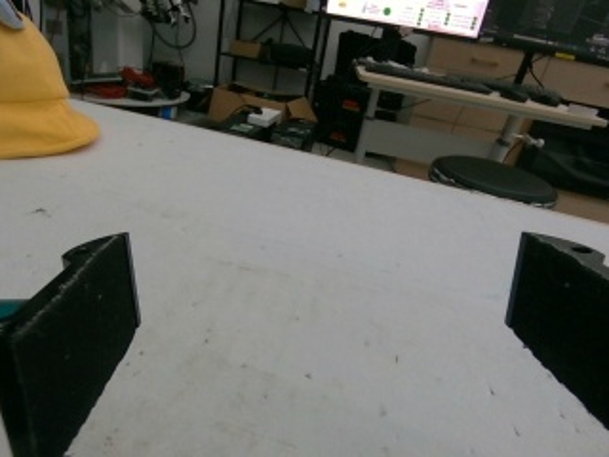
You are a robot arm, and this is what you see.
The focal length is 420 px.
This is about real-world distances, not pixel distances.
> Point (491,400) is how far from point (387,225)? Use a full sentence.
The direct distance between point (387,225) and point (491,400) works out to 16.2 cm.
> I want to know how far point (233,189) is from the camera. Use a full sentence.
The camera is separated from point (233,189) by 33.0 cm.
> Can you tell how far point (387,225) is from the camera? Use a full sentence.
Relative to the camera, point (387,225) sits at a depth of 32.4 cm.
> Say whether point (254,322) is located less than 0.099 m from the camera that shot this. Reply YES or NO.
NO
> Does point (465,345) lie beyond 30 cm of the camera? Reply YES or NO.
NO
